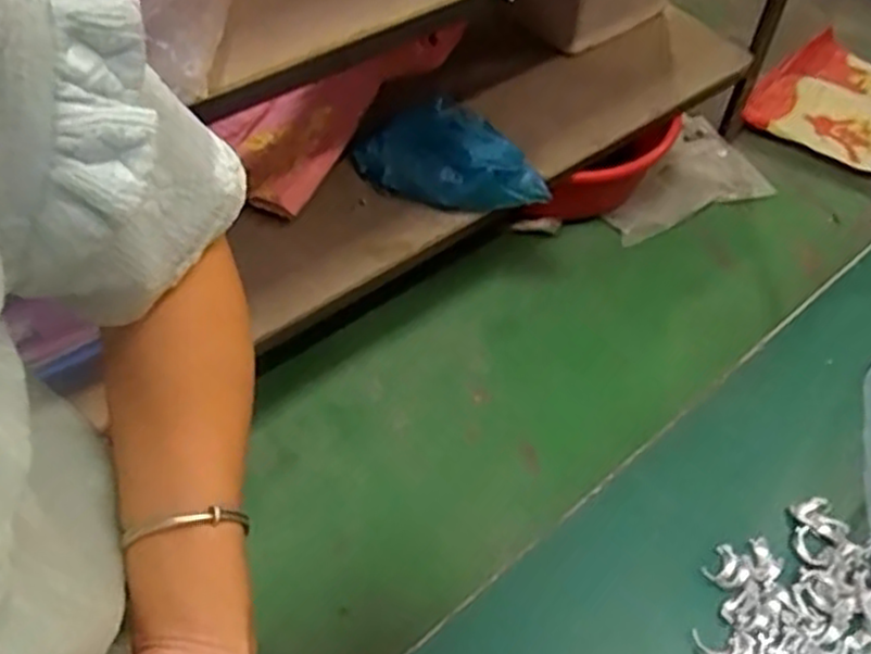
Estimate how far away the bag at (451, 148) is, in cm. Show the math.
Opposite edges: (375, 131), (549, 199)
Physical size ≈ 28.5 cm
Size in the image = sqrt((549 - 375)^2 + (199 - 131)^2) = 187 px
Focal length ≈ 790 px
Distance from the camera = focal length * physical size / size in the image = 790 * 28.5 / 187 = 120.4 cm
